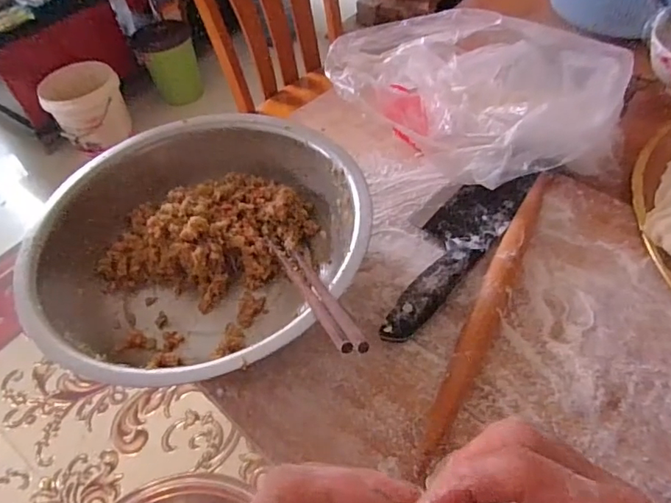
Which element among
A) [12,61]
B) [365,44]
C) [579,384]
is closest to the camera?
[579,384]

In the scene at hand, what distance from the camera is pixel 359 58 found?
0.571 m

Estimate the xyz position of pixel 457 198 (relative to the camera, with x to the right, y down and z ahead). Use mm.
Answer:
(121, -52, 494)

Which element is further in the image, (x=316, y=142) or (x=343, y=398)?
(x=316, y=142)

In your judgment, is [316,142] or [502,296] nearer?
[502,296]

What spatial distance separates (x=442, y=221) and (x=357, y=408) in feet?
0.650

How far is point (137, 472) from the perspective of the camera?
1089mm

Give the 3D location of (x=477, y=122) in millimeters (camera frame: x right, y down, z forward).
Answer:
(145, -131, 505)

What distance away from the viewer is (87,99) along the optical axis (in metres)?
1.669

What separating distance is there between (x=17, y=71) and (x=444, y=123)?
1.777 metres

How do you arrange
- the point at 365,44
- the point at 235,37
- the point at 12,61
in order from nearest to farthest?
the point at 365,44 < the point at 235,37 < the point at 12,61

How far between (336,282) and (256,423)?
0.123 m

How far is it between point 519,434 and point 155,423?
3.659 feet

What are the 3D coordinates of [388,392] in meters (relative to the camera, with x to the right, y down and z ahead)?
(0.040, 0.108, 0.380)

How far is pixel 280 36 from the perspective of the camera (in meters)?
1.234

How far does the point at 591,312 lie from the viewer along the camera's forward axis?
0.411m

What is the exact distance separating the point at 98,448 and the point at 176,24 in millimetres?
1625

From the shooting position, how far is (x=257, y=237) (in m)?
0.449

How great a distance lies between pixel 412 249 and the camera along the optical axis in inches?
18.40

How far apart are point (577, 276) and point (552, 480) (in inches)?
11.45

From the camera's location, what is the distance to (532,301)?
42.2cm

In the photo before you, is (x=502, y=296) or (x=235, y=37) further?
(x=235, y=37)

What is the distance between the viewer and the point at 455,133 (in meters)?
0.505
